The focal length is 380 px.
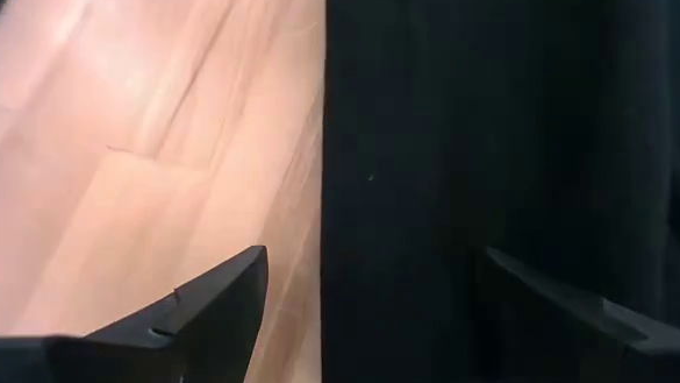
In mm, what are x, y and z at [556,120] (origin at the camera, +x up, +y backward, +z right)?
(22, -118, 68)

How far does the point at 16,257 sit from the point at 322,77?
122 mm

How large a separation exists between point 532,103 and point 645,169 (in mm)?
37

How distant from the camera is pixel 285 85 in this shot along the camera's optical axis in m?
0.14

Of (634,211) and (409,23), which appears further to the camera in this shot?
(409,23)

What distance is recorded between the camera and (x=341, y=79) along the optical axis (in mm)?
133

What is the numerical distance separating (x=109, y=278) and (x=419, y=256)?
0.323 ft

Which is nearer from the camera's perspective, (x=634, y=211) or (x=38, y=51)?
(x=634, y=211)

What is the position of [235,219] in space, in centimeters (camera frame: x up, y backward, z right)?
(-0.9, -12.1, -3.4)

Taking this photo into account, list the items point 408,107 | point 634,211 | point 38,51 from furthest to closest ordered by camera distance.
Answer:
point 38,51, point 408,107, point 634,211

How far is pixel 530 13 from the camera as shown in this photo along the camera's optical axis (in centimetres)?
12.9

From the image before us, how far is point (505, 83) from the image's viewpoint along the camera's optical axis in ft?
0.41

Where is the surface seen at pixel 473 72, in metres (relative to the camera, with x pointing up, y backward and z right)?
(0.041, -0.129, 0.046)

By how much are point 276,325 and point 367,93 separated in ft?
0.27

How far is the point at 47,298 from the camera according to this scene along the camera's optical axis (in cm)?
12.0

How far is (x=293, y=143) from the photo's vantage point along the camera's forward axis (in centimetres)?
12.8

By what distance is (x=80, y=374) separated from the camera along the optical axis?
0.04 meters

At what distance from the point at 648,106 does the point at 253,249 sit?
12.0cm

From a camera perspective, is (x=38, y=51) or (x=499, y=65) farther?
(x=38, y=51)

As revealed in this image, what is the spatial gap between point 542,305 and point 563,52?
0.09m

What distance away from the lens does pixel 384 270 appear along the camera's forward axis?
0.11 metres

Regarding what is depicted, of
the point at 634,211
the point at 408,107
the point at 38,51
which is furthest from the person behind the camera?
the point at 38,51

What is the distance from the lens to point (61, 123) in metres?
0.14
